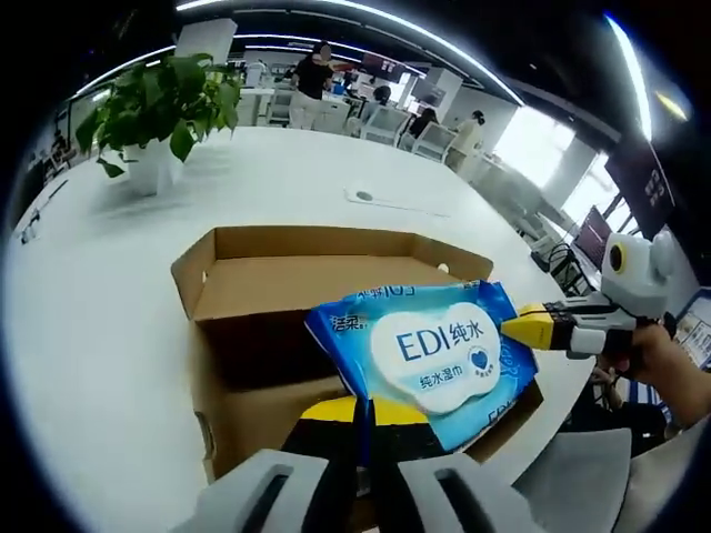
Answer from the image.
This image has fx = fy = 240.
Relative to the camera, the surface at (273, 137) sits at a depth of 633mm.
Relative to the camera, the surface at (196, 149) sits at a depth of 458mm.
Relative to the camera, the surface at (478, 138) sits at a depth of 2617mm.
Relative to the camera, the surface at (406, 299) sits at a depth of 149mm.
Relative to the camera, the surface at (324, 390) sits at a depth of 212mm.
